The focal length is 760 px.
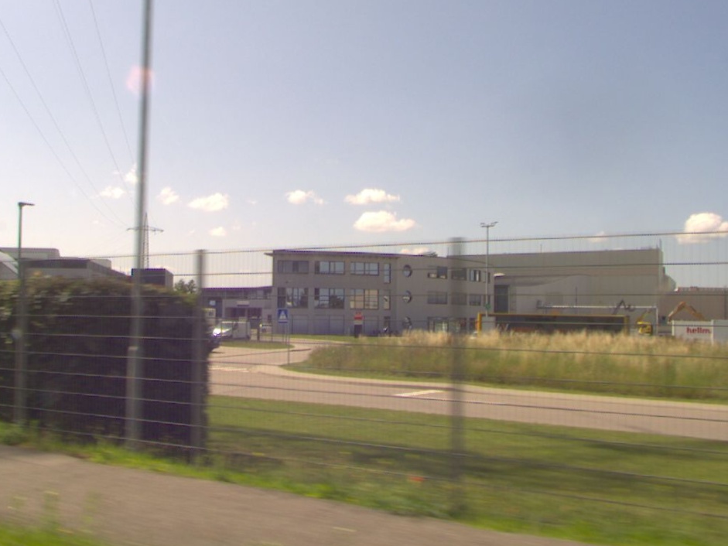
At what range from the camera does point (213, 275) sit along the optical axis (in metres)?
7.08

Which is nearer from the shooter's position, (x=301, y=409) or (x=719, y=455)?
(x=719, y=455)

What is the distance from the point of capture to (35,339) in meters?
8.77

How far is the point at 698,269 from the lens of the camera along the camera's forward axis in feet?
17.6

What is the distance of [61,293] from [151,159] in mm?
1822

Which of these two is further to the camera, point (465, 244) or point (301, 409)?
point (301, 409)

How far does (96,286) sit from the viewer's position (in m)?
8.74

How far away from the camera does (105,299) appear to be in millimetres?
8883

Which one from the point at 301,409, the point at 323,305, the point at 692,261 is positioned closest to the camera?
the point at 692,261

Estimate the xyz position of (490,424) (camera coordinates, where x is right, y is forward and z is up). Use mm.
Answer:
(2689, 17173, -3194)

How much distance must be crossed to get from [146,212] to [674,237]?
4.89 meters

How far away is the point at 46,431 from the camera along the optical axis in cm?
859

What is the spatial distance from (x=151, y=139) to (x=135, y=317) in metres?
2.54

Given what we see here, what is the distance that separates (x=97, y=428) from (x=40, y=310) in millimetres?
1548

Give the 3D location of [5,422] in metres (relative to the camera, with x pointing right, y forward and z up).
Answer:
(-3.95, 7.88, -1.59)

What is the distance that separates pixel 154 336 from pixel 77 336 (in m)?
1.83

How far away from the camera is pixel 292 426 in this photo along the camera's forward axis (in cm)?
1449

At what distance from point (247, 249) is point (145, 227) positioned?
1.44 meters

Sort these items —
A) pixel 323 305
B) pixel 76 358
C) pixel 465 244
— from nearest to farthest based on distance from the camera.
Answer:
1. pixel 465 244
2. pixel 323 305
3. pixel 76 358

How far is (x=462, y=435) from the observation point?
14.5 meters

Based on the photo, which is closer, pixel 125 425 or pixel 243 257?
pixel 243 257

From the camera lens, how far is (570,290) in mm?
5771

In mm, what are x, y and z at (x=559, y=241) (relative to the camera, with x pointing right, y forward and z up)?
(1394, 5829, 215)
